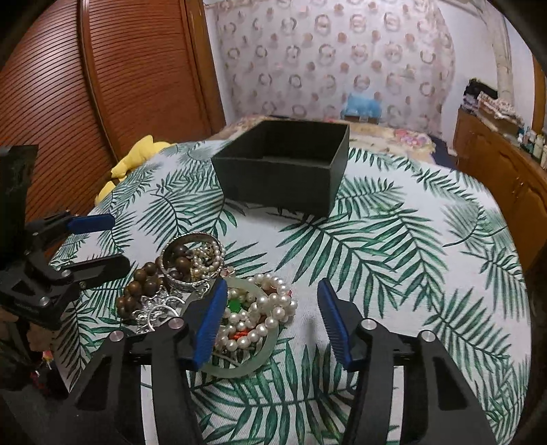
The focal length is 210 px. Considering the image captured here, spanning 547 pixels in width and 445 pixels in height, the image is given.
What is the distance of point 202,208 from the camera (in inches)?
9.64

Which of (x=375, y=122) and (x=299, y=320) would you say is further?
(x=375, y=122)

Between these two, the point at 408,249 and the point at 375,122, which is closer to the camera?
the point at 408,249

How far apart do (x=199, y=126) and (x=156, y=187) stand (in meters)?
1.14

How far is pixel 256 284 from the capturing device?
0.15 meters

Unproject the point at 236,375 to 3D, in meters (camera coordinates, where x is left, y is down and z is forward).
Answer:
(0.023, 0.090, 0.108)

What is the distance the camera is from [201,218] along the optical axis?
0.23m

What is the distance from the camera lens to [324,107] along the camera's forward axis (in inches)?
69.01

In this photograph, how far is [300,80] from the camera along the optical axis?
162.9 centimetres

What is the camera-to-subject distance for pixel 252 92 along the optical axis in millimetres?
1876

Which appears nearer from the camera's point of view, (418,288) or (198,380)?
(198,380)

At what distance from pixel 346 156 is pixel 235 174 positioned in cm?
13.5

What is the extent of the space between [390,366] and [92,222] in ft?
0.86

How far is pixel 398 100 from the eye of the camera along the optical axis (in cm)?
138.7

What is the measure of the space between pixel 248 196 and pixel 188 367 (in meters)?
0.19

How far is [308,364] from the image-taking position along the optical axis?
0.11 m

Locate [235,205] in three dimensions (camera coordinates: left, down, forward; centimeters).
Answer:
(4.2, -2.9, 23.8)

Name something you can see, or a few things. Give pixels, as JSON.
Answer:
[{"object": "pale green jade bangle", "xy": [239, 370]}, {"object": "tangled pearl strands", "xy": [260, 315]}]
